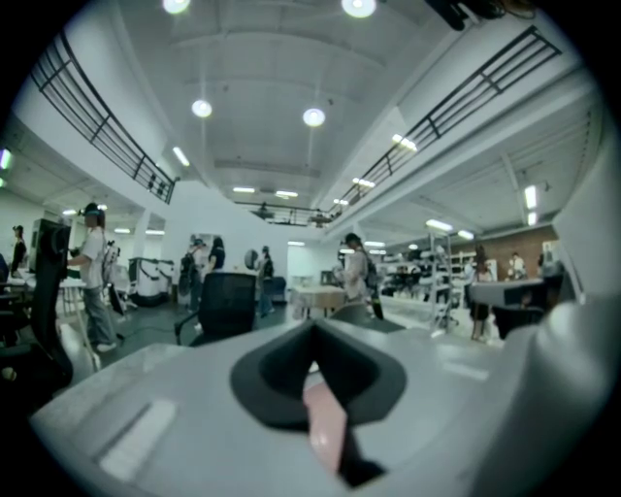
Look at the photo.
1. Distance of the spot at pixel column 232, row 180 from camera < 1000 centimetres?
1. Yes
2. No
1
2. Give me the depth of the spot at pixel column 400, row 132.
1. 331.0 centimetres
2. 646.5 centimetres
1
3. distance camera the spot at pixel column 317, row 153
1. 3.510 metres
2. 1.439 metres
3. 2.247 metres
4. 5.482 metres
4
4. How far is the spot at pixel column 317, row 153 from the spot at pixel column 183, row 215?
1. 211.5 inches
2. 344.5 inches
1
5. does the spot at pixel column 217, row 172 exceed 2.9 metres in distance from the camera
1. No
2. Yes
2
